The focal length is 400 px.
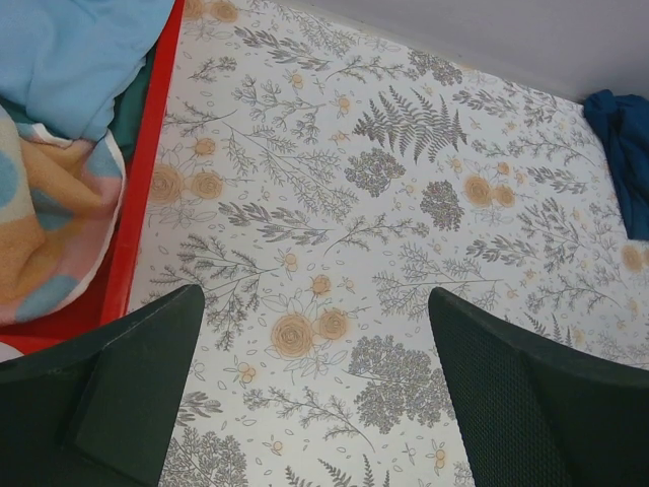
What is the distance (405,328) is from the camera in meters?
0.40

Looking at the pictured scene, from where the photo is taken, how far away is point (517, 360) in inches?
3.24

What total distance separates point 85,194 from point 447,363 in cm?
26.2

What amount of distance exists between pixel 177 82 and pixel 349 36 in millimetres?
215

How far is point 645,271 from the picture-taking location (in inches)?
21.48

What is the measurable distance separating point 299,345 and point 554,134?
467 mm

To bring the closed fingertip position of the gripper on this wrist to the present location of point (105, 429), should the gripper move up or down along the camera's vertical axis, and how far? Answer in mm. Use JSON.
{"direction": "down", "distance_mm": 21}

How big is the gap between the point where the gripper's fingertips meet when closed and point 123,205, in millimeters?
182

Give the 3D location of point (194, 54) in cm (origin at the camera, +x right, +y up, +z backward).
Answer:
(-12.4, 19.5, -39.9)

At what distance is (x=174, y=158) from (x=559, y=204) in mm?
477

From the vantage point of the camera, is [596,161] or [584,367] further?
[596,161]

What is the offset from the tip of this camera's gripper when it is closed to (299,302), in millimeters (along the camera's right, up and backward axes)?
(-14, -34, -222)

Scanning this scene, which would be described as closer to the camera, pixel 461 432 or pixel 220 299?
pixel 461 432

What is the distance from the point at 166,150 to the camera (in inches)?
14.39

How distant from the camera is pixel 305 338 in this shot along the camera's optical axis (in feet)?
1.20

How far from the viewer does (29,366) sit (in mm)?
73

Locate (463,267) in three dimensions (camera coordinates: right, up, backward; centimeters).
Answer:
(16.5, -2.3, -44.4)

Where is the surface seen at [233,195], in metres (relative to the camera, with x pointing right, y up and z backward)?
(-0.078, 0.049, -0.377)

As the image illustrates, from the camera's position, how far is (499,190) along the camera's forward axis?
1.612 ft

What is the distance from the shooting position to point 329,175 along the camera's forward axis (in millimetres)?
416

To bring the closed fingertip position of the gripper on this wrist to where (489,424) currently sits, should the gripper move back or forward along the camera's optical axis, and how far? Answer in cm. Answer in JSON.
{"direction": "back", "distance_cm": 5.4}

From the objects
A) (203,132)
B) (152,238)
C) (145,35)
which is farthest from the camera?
(203,132)

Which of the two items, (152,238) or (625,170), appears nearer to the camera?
(152,238)

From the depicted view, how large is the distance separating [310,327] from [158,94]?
23.2 cm

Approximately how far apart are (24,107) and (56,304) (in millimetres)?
136

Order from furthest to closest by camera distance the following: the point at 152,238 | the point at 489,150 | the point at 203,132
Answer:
1. the point at 489,150
2. the point at 203,132
3. the point at 152,238

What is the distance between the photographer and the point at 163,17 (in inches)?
12.00
